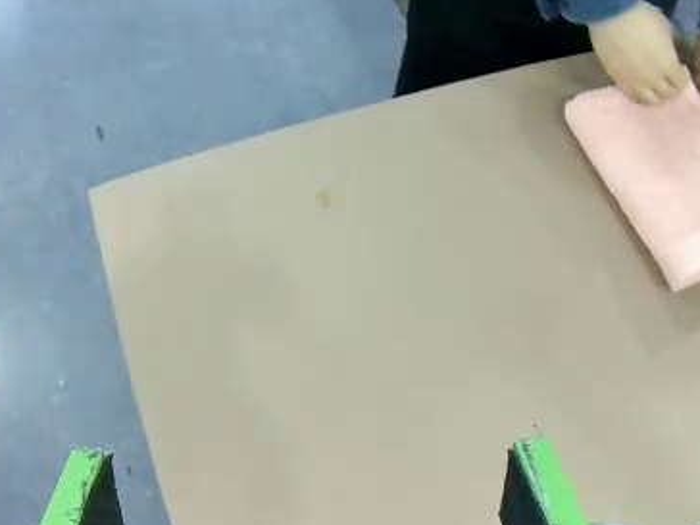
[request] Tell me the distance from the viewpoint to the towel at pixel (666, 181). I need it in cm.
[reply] Approx. 74.5 centimeters.
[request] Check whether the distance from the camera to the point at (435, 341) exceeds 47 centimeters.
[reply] Yes.
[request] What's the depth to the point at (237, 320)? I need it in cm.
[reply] Approx. 72.6 centimeters.
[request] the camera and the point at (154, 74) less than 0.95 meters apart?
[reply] No.
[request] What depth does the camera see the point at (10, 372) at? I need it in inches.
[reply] Approx. 61.1 inches.
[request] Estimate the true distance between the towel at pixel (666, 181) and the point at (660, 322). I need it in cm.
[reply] Approx. 16.0 centimeters.
